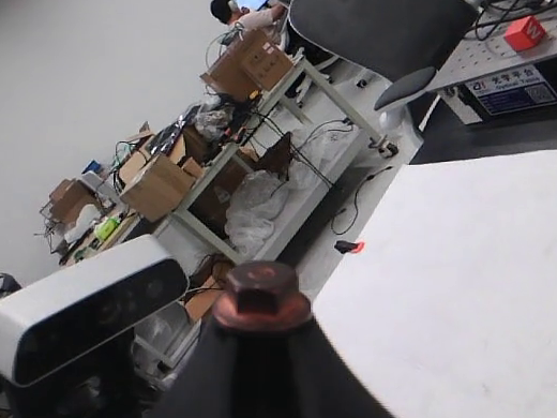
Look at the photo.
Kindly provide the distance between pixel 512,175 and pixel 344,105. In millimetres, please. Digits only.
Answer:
1944
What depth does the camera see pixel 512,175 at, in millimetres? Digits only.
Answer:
627
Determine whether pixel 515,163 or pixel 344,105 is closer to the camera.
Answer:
pixel 515,163
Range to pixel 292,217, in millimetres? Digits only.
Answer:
2440
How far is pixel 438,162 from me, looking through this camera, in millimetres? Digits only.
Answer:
798
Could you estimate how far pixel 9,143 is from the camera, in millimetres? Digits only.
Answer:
3258
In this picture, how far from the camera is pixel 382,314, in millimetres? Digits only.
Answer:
627
